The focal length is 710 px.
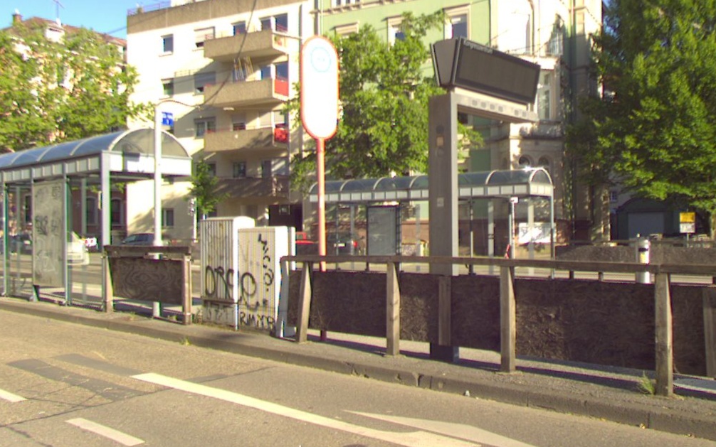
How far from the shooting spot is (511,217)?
2009 cm

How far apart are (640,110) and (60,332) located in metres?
26.1

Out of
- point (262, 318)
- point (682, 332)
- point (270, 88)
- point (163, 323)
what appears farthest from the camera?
point (270, 88)

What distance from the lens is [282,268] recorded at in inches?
347

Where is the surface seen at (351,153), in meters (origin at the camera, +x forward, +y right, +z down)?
(32.51, -0.29, -3.14)

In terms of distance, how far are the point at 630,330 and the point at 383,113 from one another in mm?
26142

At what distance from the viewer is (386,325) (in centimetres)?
748

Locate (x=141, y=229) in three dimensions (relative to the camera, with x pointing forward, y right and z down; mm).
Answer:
(47706, -14172, 337)

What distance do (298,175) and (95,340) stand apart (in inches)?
970

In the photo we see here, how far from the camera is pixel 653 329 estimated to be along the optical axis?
5.54 meters

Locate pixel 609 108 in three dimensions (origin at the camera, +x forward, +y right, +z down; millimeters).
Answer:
(35652, 12888, -5747)

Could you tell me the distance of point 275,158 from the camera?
42249 millimetres

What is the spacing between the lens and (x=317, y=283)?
27.4 feet

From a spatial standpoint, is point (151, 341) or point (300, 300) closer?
point (300, 300)

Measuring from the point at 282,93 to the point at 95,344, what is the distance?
109 feet

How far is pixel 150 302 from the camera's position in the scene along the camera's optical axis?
10651 mm

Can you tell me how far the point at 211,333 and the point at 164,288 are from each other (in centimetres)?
156

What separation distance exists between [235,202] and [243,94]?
6456mm

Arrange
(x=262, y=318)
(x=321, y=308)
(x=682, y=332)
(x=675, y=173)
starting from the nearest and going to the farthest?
1. (x=682, y=332)
2. (x=321, y=308)
3. (x=262, y=318)
4. (x=675, y=173)

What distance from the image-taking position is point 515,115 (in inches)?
313

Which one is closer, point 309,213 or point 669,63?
point 669,63

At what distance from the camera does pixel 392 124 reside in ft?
100

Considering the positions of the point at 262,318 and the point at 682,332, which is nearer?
the point at 682,332
